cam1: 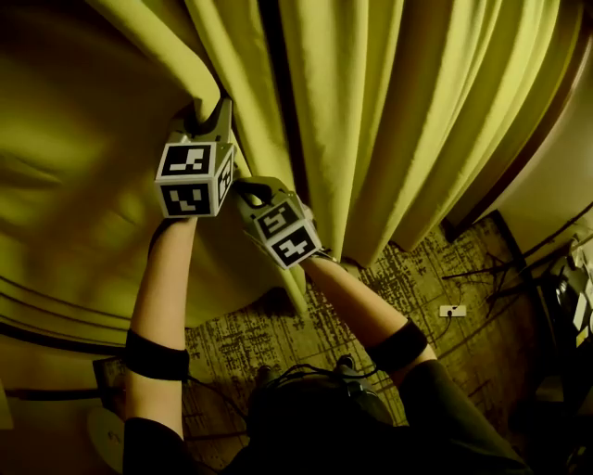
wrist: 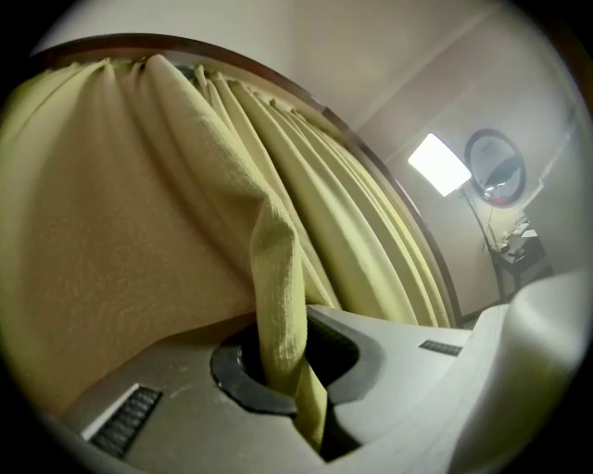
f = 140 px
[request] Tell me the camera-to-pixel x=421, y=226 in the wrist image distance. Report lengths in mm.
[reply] roughly 859 mm
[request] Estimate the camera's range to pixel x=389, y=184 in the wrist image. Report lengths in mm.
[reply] roughly 982 mm
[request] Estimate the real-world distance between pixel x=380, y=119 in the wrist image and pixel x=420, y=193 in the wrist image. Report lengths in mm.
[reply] roughly 1078 mm
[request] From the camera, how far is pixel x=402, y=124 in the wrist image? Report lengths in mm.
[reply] roughly 1137 mm
